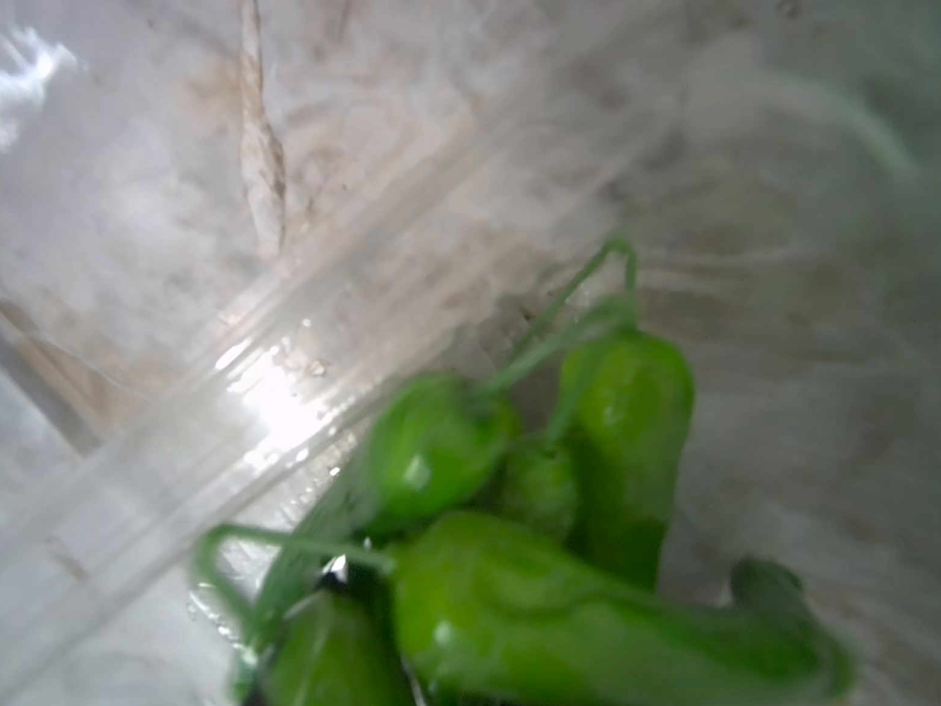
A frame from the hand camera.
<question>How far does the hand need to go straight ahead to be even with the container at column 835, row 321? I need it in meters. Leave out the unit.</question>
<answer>0.026</answer>
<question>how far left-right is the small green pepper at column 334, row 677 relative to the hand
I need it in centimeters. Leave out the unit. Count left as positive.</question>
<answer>+1.3</answer>
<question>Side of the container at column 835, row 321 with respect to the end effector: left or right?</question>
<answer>right</answer>
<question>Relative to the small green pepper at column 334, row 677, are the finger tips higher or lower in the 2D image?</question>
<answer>higher</answer>
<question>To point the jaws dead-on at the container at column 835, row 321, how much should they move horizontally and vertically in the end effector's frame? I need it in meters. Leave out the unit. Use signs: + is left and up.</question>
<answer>(-0.095, +0.053)</answer>
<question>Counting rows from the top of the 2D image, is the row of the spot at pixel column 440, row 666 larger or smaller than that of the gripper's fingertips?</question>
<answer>larger</answer>
